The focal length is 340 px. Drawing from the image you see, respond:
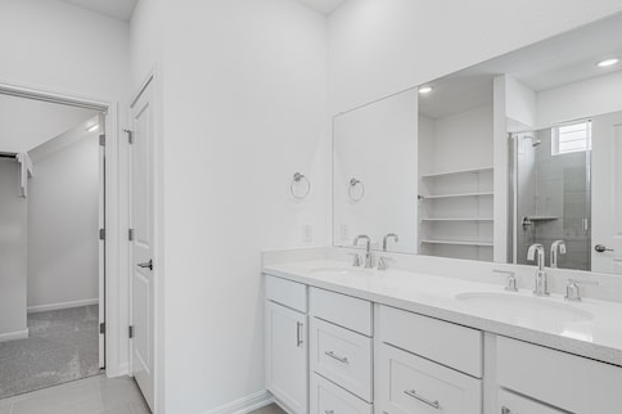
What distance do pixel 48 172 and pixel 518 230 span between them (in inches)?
201

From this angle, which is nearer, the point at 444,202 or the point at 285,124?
the point at 444,202

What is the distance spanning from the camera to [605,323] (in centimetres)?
102

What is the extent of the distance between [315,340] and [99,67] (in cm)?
250

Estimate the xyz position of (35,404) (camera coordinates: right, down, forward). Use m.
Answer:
(-1.77, 1.27, 2.10)

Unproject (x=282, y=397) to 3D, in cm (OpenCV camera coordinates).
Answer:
(-17, 112, 195)

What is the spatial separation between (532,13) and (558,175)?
704 mm

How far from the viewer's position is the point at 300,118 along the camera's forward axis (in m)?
2.41

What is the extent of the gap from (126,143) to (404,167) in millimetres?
2089

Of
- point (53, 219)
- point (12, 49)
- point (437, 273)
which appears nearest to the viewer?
point (437, 273)

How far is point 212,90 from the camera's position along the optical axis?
200cm

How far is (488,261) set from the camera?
1635mm

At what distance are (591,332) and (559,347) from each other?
11 cm

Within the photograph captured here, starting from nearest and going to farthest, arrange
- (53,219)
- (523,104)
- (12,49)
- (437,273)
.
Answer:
(523,104)
(437,273)
(12,49)
(53,219)

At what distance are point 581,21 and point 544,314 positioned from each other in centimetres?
114

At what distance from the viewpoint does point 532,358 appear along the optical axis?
3.14ft

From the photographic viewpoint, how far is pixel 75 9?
8.16 ft

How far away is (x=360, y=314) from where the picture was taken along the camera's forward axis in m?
1.48

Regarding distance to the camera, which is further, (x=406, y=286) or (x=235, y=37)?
(x=235, y=37)

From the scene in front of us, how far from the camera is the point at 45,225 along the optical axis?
14.1 ft

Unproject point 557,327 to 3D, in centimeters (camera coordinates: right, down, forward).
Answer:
(70, 35, 97)

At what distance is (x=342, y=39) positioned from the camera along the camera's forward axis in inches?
96.9
